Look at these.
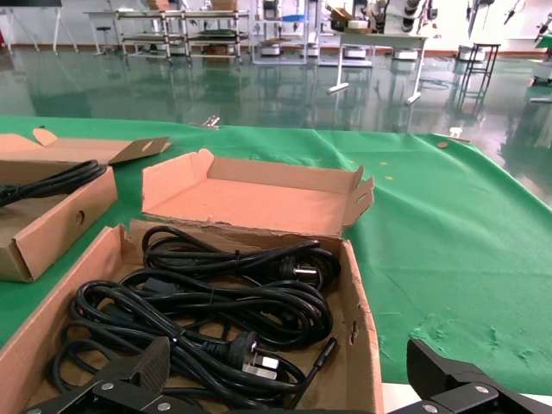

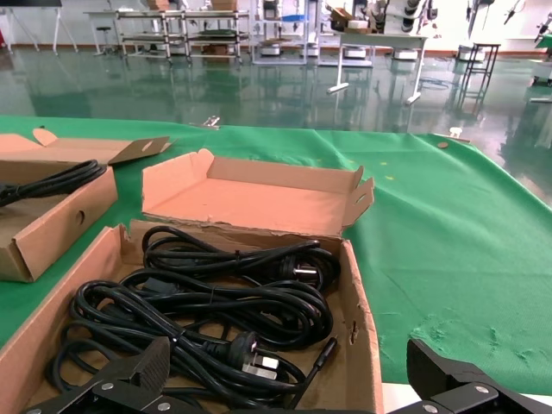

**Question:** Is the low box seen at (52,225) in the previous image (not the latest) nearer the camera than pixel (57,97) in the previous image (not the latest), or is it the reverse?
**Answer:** low box seen at (52,225) in the previous image (not the latest)

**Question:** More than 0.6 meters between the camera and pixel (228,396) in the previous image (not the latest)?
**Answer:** No.

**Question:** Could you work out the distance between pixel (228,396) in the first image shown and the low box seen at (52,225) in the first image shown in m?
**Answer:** 0.266

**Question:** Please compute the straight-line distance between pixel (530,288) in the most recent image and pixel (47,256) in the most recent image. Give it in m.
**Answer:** 0.498

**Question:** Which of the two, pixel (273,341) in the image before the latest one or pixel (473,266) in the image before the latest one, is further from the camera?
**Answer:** pixel (473,266) in the image before the latest one

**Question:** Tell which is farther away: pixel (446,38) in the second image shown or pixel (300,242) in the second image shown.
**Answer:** pixel (446,38) in the second image shown

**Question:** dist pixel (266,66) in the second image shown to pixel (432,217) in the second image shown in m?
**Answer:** 4.651

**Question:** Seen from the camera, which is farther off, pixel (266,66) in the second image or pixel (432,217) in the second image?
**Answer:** pixel (266,66) in the second image

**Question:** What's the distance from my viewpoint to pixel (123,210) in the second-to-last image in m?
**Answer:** 0.461

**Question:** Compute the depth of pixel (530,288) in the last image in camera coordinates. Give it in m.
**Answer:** 0.331

